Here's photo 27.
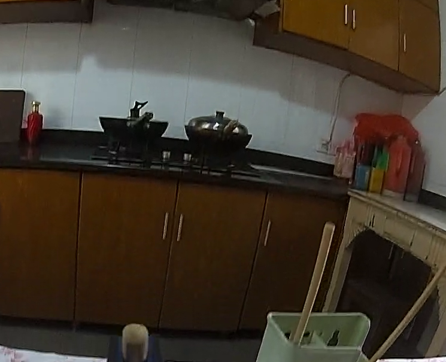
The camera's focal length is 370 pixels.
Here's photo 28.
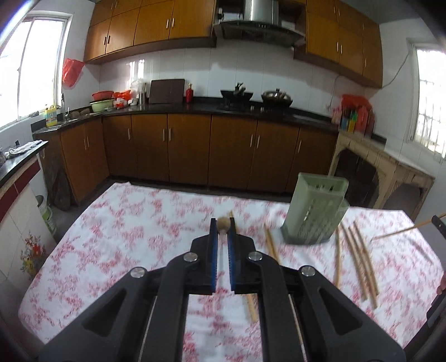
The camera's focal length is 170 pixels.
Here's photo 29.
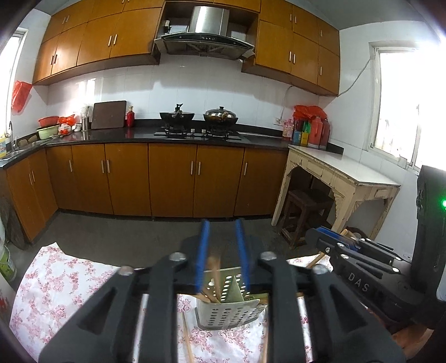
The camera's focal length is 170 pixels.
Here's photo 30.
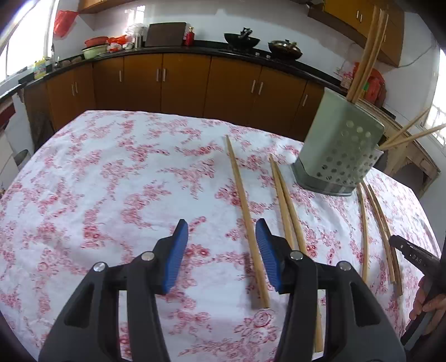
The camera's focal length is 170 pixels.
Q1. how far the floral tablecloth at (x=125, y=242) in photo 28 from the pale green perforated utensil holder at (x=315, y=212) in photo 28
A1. 0.38 metres

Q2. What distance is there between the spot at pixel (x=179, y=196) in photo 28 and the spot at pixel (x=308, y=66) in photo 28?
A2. 2.04 metres

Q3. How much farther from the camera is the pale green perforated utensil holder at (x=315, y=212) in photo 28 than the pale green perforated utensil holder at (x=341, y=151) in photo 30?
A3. 0.10 metres

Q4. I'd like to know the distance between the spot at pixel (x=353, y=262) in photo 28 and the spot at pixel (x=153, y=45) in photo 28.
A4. 2.15 metres

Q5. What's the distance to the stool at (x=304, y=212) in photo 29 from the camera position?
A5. 1.17 metres

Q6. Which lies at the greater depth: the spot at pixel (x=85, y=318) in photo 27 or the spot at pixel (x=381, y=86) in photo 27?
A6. the spot at pixel (x=381, y=86) in photo 27

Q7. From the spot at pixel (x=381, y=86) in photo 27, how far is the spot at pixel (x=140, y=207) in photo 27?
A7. 1.81 metres

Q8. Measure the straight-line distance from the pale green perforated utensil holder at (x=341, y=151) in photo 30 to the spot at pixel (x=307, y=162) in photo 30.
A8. 0.06 metres

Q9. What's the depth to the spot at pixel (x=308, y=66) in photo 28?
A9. 1.46 metres

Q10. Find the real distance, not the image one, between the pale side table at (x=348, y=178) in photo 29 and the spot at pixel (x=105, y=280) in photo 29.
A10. 1.08 metres

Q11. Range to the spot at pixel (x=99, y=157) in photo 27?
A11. 1.47 metres

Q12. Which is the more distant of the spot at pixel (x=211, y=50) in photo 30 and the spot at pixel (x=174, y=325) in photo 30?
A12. the spot at pixel (x=211, y=50) in photo 30

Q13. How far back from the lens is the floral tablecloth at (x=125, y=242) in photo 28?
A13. 0.29 metres

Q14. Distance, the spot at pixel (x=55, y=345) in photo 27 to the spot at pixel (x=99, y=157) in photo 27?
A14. 0.81 metres

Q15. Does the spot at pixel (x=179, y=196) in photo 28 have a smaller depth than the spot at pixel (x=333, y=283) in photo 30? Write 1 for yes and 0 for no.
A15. 0

